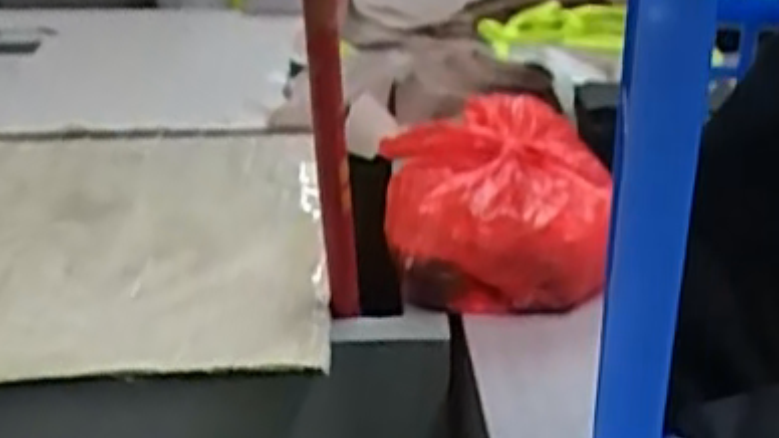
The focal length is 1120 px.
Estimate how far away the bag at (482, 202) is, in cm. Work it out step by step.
Edges: (386, 202), (611, 202)
Physical size ≈ 18.8 cm
Apparent size = 611 − 386 = 225 px
Depth = focal length × physical size ÷ apparent size = 1120 × 18.8 ÷ 225 = 93.6 cm
